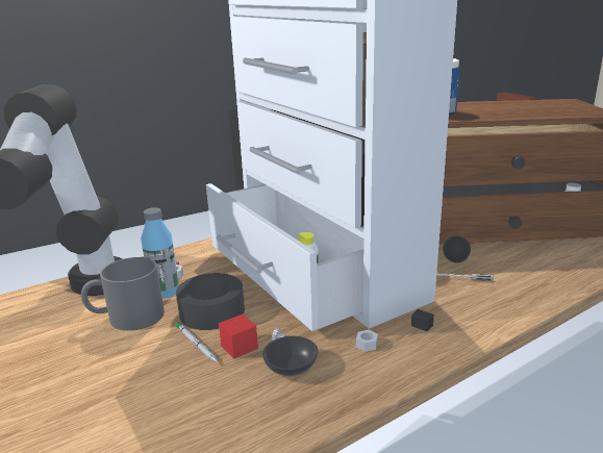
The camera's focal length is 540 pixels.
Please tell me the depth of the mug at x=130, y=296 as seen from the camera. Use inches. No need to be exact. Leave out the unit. 36
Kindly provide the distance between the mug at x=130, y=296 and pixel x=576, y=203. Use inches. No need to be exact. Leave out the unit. 36
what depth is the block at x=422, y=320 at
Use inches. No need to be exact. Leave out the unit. 35
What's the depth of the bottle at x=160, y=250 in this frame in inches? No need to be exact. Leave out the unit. 39
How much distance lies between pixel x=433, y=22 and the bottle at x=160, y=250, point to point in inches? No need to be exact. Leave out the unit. 23
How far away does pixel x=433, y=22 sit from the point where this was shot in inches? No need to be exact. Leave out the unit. 30
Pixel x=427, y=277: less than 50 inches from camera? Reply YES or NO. YES
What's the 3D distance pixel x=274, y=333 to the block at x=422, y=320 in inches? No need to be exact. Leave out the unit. 10
